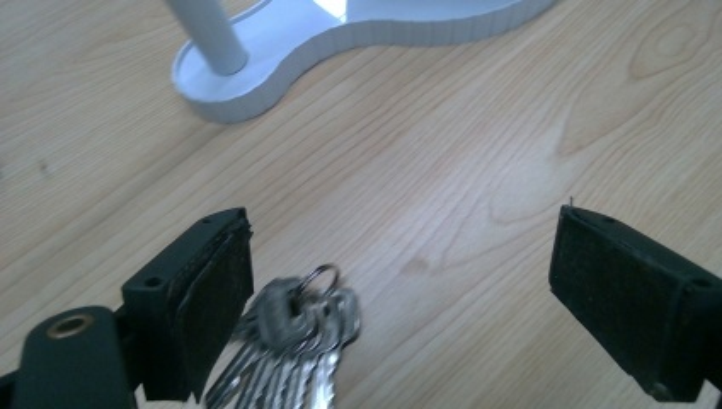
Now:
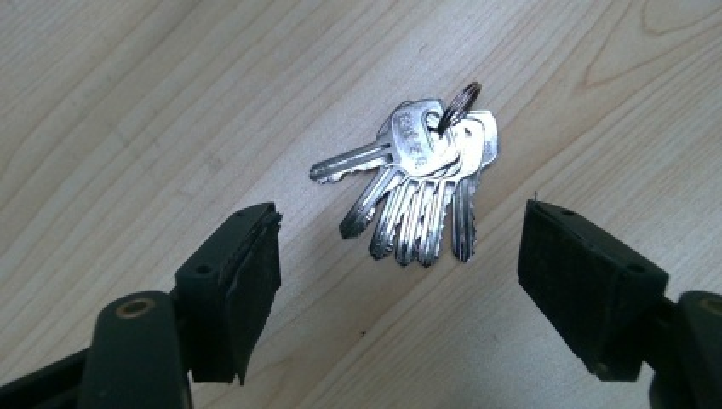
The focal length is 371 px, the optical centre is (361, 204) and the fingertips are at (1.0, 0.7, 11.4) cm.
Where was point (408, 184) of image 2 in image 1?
[270, 358]
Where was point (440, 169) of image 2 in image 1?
[300, 343]
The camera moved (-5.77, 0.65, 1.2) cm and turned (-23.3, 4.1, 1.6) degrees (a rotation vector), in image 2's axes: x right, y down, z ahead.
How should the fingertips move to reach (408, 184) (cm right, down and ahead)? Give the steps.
Match in image 1: (270, 358)
Lens distortion: small
Corrected for the turn = (270, 358) rotated by (23.3, -4.1, -1.6) degrees = (251, 203)
Parallax in x = 251 - 408 = -157 px
Pixels from centre = 251 - 361 = -110 px
Depth = (focal length * move right - pixels from centre * move ahead) / parallax = (371 * (-5.77) - (-110) * 1.2) / (-157) = (-2140.67 - (-132)) / (-157) = -2008.67 / (-157) = 12.8 cm
Right of the camera = (x - centre x) * depth / focal length = (408 - 361) * 12.8 / 371 = 1.6 cm
Down from the camera = (y - centre y) * depth / focal length = (184 - 204) * 12.8 / 371 = -0.7 cm
Offset = (right, down, depth) - fingertips = (1.6, -0.7, 12.8) - (1.0, 0.7, 11.4) = (0.6, -1.4, 1.4) cm
Between the fingers? no
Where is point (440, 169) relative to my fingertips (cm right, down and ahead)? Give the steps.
Match in image 1: (300, 343)
Lens distortion: small
Corrected for the turn = (300, 343) rotated by (23.3, -4.1, -1.6) degrees = (279, 189)
Parallax in x = 279 - 440 = -161 px
Pixels from centre = 279 - 361 = -82 px
Depth = (focal length * move right - pixels from centre * move ahead) / parallax = (371 * (-5.77) - (-82) * 1.2) / (-161) = (-2140.67 - (-98.4)) / (-161) = -2042.27 / (-161) = 12.7 cm
Right of the camera = (x - centre x) * depth / focal length = (440 - 361) * 12.7 / 371 = 2.7 cm
Down from the camera = (y - centre y) * depth / focal length = (169 - 204) * 12.7 / 371 = -1.2 cm
Offset = (right, down, depth) - fingertips = (2.7, -1.2, 12.7) - (1.0, 0.7, 11.4) = (1.7, -1.9, 1.3) cm
Between the fingers? no
